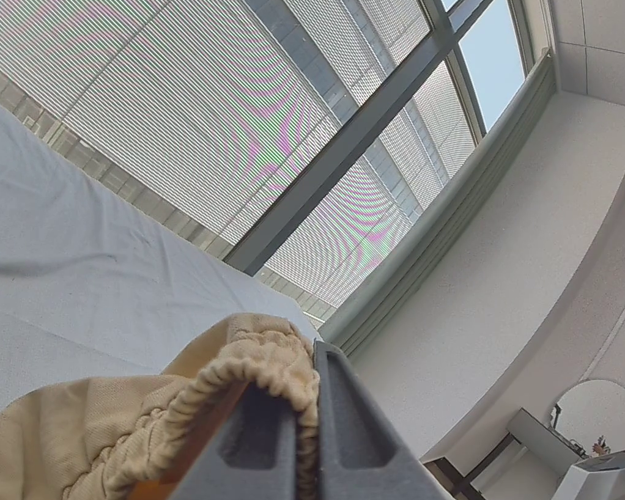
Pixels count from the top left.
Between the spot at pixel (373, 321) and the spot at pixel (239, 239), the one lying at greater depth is the spot at pixel (373, 321).
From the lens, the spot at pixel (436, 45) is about 1.4 meters away.
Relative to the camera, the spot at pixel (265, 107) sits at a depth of 1.2 meters.
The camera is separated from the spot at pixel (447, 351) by 1.9 meters.
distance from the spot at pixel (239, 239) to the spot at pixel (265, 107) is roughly 0.6 meters
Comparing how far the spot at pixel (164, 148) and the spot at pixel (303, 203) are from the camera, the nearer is the spot at pixel (164, 148).
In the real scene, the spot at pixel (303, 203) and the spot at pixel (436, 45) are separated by 1.1 meters, point to point.
